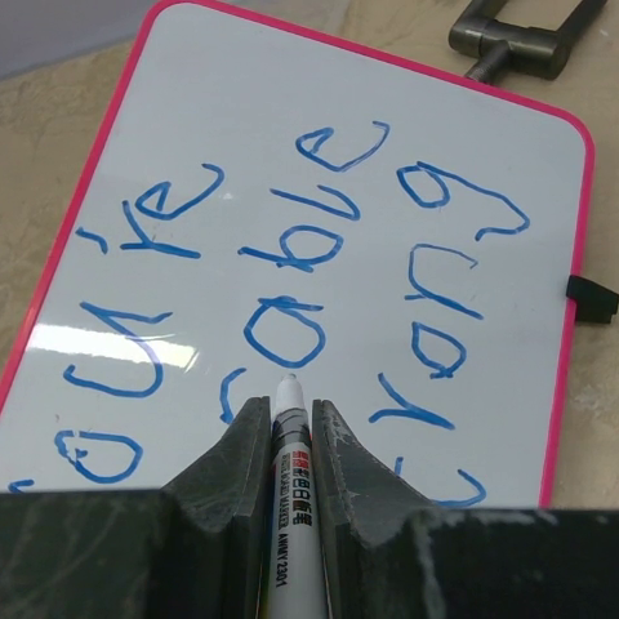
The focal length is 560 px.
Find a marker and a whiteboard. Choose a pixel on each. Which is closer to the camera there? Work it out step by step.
Marker: at (289, 561), depth ≈ 8.8 cm
Whiteboard: at (324, 228), depth ≈ 30.4 cm
Compare the depths: 8.8 < 30.4
Closer: marker
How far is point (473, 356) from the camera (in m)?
0.298
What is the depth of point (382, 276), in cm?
30.2
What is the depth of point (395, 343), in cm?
29.5
